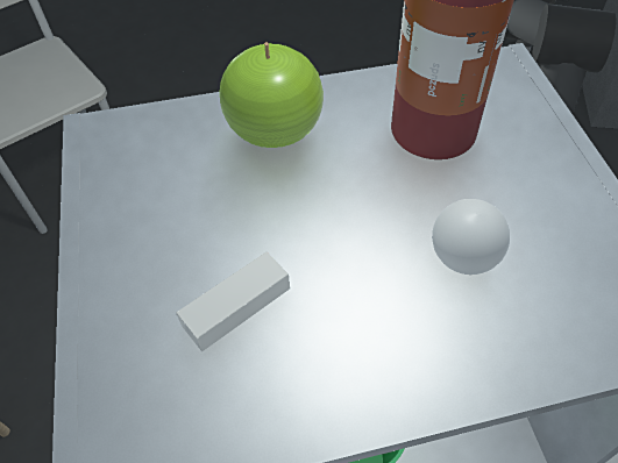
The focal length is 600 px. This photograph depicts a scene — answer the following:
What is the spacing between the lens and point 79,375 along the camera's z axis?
318 mm

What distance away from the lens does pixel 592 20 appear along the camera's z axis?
712mm

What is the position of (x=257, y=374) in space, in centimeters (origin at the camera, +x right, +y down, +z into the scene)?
(-2.6, 7.4, 31.5)

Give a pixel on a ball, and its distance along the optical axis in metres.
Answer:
(470, 236), 0.315 metres

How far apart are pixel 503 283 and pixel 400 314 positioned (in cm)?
6.4

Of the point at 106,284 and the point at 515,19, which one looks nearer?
the point at 106,284

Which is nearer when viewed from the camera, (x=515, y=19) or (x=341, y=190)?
(x=341, y=190)

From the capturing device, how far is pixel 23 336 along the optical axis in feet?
6.669

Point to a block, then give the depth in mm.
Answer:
(233, 300), 323 mm

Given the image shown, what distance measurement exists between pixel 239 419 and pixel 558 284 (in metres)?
0.192

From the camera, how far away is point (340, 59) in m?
2.837

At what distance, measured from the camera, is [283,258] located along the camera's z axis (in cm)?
35.7

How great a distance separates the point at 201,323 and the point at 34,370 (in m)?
1.880

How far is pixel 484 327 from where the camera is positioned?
326 mm

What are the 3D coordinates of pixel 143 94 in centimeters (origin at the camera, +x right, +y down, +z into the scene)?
(-74.0, -61.3, 272.6)

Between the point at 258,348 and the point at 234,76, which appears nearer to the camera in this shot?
the point at 258,348

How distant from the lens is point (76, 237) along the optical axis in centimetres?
37.0

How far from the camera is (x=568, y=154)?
0.399 m

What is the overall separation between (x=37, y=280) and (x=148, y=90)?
1.026 m
